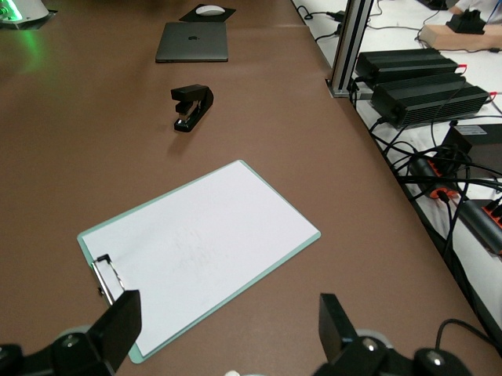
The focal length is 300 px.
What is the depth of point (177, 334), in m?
0.367
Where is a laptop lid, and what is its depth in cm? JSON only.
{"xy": [185, 41], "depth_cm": 96.7}
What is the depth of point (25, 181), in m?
0.535
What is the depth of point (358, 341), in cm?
10.6
